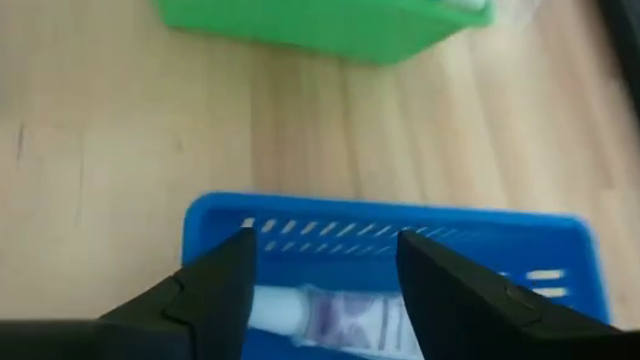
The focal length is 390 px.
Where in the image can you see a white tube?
[336,317]

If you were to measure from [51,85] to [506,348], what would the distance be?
0.586ft

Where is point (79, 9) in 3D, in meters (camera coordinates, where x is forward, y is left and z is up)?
(0.166, 0.107, 0.076)

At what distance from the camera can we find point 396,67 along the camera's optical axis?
222 millimetres

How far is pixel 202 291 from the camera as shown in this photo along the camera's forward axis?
0.220 ft

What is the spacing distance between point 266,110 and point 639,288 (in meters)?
0.243

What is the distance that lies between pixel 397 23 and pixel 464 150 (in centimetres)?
8.8

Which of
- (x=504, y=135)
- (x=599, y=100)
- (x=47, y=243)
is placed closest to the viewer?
(x=47, y=243)

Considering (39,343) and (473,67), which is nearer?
(39,343)

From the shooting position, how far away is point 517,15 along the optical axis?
274mm

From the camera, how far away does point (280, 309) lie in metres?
0.142

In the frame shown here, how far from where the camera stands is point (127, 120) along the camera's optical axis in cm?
16.1

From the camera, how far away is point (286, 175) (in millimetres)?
181

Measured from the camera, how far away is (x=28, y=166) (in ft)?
0.469

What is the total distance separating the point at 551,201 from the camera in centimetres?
23.6

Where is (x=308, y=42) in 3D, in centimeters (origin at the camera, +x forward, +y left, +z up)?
(18.6, 0.6, 6.5)

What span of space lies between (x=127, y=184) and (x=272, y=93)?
7.8 centimetres

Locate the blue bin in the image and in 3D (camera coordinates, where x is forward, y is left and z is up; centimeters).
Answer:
(399, 219), at (13.3, -2.6, -1.3)

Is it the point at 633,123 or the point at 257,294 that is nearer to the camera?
the point at 257,294
